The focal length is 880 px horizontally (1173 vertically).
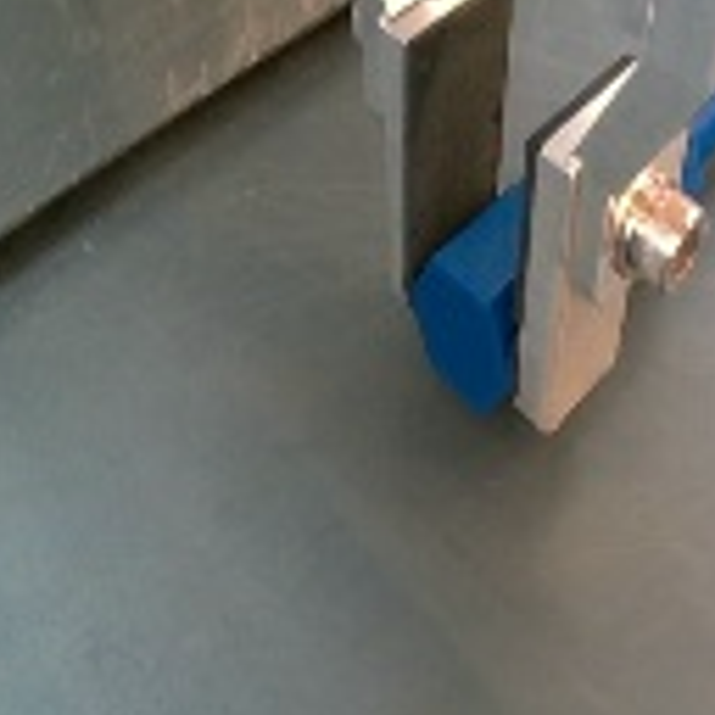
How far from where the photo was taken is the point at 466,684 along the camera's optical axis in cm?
13.1

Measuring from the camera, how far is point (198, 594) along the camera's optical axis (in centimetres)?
14.1

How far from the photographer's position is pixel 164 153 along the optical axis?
19.8cm

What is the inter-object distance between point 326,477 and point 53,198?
71mm

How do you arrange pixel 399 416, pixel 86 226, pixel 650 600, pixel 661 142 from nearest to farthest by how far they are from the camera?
pixel 661 142 < pixel 650 600 < pixel 399 416 < pixel 86 226

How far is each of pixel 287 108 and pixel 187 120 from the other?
2.2 cm

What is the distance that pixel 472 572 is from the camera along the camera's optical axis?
5.55 inches

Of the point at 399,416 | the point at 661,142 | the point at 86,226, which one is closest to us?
the point at 661,142

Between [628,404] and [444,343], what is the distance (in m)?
0.035

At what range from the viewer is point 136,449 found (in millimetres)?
157

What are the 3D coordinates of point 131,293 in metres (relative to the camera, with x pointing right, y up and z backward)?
(-0.044, 0.009, -0.177)

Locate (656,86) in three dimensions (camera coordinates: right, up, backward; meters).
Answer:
(0.037, 0.025, -0.108)

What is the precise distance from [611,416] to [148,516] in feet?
0.271

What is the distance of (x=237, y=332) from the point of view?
171 millimetres

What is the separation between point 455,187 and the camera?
16.3 centimetres

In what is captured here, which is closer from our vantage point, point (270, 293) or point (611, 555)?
point (611, 555)

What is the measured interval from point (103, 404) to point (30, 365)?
0.054ft

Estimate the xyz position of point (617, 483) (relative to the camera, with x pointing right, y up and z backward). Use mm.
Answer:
(45, -16, -149)

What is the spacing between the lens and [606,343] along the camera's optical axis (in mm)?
153

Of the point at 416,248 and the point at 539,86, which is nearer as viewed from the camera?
the point at 416,248

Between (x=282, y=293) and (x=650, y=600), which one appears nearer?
(x=650, y=600)

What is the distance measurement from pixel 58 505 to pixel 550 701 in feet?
0.280

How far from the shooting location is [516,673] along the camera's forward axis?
131 millimetres
